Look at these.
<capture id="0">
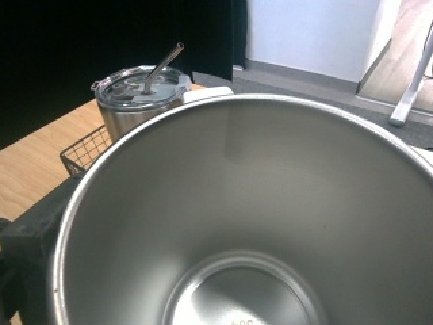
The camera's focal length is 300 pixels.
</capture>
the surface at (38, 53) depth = 3.3 feet
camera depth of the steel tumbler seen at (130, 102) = 0.8 feet
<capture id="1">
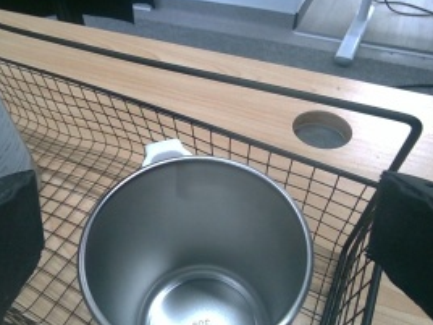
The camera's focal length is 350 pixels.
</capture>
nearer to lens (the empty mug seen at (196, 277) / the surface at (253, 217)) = the surface at (253, 217)
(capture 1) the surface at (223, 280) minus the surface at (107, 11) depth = -4.0 feet
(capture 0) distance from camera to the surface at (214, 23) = 4.8 feet
